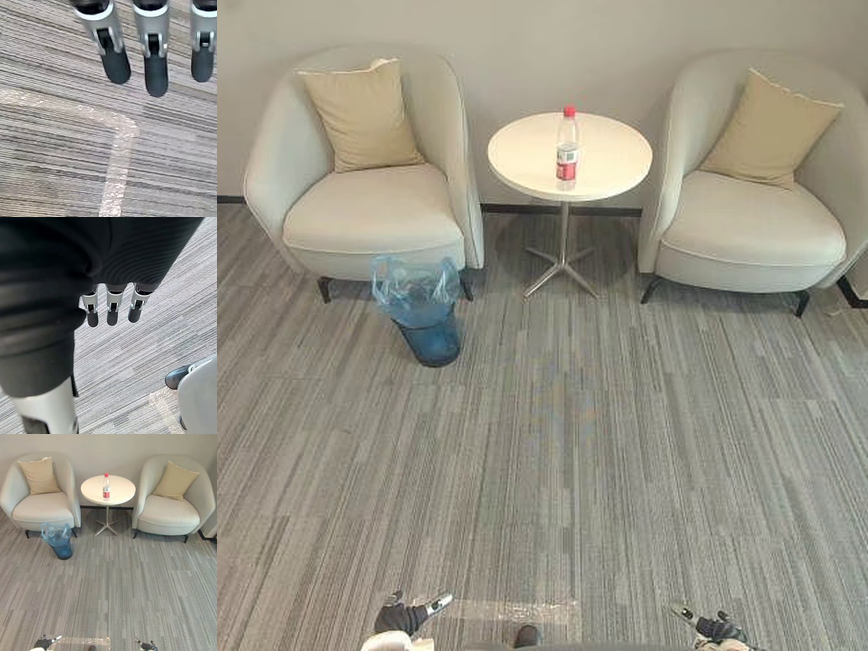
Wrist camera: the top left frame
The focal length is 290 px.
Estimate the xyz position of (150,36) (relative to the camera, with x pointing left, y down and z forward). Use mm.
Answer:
(-21, -35, 145)

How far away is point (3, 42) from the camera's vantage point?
64.7 cm

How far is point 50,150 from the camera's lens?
23.45 inches

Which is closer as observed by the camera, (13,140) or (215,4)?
(215,4)

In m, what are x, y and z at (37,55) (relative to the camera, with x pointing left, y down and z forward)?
(0.132, -0.102, 0.646)

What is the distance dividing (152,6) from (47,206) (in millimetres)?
512

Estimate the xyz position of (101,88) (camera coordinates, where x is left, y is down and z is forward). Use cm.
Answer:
(1.2, -4.3, 64.1)

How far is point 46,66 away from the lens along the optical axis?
2.104ft

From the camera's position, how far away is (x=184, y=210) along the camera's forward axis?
58.1 cm

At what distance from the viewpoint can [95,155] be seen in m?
0.601

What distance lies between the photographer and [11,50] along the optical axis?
644 millimetres

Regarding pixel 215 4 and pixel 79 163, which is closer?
pixel 215 4

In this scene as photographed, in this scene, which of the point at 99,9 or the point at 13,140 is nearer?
the point at 99,9

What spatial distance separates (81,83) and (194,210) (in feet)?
1.184

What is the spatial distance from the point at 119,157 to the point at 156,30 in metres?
0.483

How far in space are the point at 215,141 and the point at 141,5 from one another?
1.861 ft

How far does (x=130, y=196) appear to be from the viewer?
58.3cm

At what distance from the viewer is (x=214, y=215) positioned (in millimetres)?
582

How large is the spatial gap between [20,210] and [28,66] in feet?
0.905

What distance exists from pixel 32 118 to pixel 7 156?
83 millimetres

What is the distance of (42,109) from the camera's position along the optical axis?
617 mm
